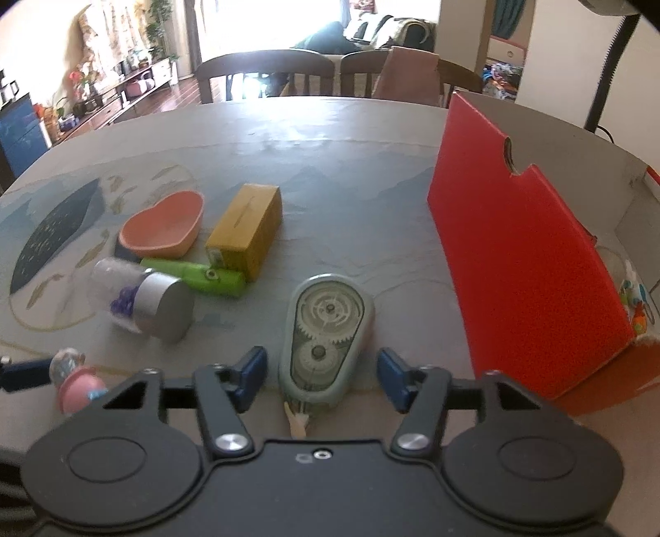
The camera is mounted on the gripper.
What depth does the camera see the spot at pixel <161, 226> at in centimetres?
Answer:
21.9 cm
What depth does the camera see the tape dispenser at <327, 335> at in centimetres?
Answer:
15.8 cm
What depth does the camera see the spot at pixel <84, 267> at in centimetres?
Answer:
21.0 cm
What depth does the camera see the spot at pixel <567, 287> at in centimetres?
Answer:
8.6 cm
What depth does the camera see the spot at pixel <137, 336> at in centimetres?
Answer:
17.3 cm
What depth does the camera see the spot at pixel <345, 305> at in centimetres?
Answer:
16.8 cm
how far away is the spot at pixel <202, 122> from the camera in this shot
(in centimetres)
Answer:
38.9 cm
